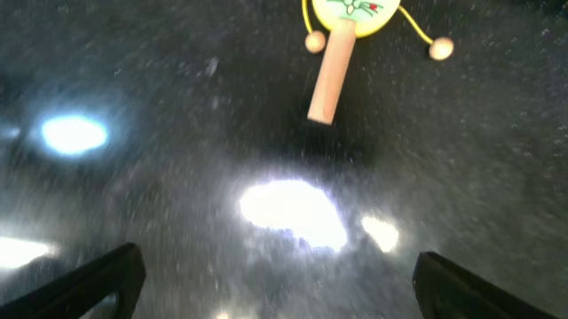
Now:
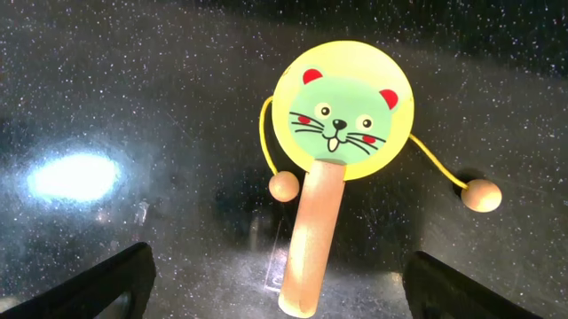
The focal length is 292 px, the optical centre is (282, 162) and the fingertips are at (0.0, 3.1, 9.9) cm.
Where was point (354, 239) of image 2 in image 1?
[358, 86]
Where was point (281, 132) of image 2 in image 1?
[317, 2]
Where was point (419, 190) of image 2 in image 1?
[403, 50]
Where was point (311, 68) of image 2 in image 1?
out of view
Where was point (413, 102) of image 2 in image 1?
out of view
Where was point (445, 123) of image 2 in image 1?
[422, 3]
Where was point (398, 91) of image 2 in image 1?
out of view
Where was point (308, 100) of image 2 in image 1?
out of view
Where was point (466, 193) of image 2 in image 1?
[432, 47]
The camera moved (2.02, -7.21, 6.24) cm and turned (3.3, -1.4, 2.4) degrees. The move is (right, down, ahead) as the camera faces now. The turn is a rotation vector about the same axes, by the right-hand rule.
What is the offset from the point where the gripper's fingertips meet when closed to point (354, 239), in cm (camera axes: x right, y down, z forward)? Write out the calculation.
Match in image 1: (358, 86)
Lens distortion: small
With the camera's turn undone = (358, 86) rotated by (-3.3, 1.4, -2.4) degrees = (362, 100)
Parallax in y = 100 − 239 = -139 px
Pixels from centre = 100 − 162 = -62 px
Depth = (focal length × move down − pixels from centre × move ahead) ÷ parallax = (292 × (-7.21) − (-62) × 6.24) ÷ (-139) = (-2105.32 − (-386.88)) ÷ (-139) = -1718.44 ÷ (-139) = 12.4 cm
Right of the camera = (x − centre x) × depth ÷ focal length = (354 − 282) × 12.4 ÷ 292 = 3.1 cm
Down from the camera = (y − centre y) × depth ÷ focal length = (239 − 162) × 12.4 ÷ 292 = 3.3 cm
From the fingertips = (right, down, depth) − fingertips = (3.1, 3.3, 12.4) − (0.0, 3.1, 9.9) = (3.1, 0.2, 2.5) cm
Would closing now pinch that exact spot? no
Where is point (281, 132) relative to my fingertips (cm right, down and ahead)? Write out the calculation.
Match in image 1: (317, 2)
Lens distortion: small
With the camera's turn undone = (317, 2) rotated by (-3.3, 1.4, -2.4) degrees = (317, 21)
Parallax in y = 21 − 132 = -111 px
Pixels from centre = 21 − 162 = -141 px
Depth = (focal length × move down − pixels from centre × move ahead) ÷ parallax = (292 × (-7.21) − (-141) × 6.24) ÷ (-111) = (-2105.32 − (-879.84)) ÷ (-111) = -1225.48 ÷ (-111) = 11.0 cm
Right of the camera = (x − centre x) × depth ÷ focal length = (281 − 282) × 11.0 ÷ 292 = 0.0 cm
Down from the camera = (y − centre y) × depth ÷ focal length = (132 − 162) × 11.0 ÷ 292 = -1.1 cm
From the fingertips = (right, down, depth) − fingertips = (0.0, -1.1, 11.0) − (0.0, 3.1, 9.9) = (0.0, -4.2, 1.1) cm
Would closing now pinch that exact spot? no
